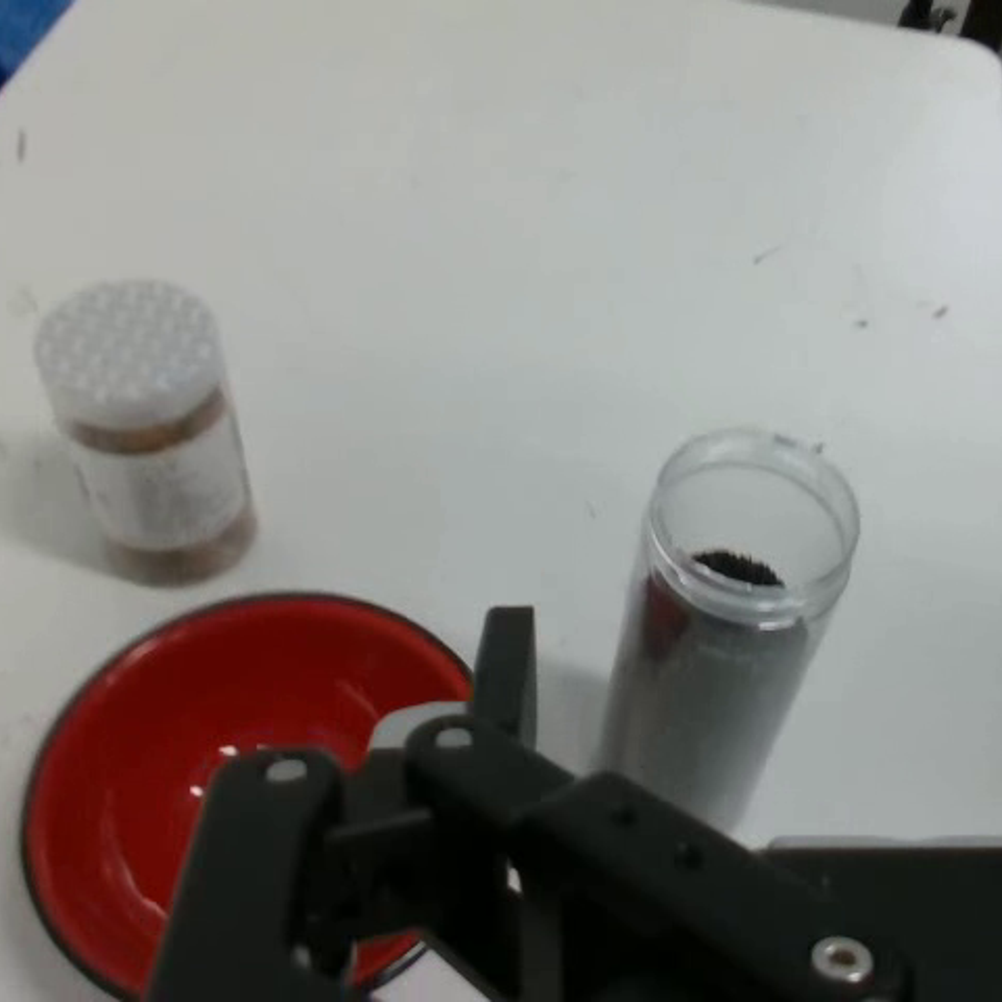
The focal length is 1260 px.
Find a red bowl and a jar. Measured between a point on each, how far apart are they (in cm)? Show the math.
Red bowl: at (270, 669), depth ≈ 47.7 cm
Jar: at (128, 353), depth ≈ 46.1 cm
Gap in the image plane ≈ 12.6 cm
Depth gap = 47.7 − 46.1 = 1.6 cm
Total distance = √(gap in the image plane² + depth gap²) = √(12.6² + 1.6²) = 12.7 cm
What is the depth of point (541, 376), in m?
0.64
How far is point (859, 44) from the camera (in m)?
0.85
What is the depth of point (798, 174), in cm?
76.1
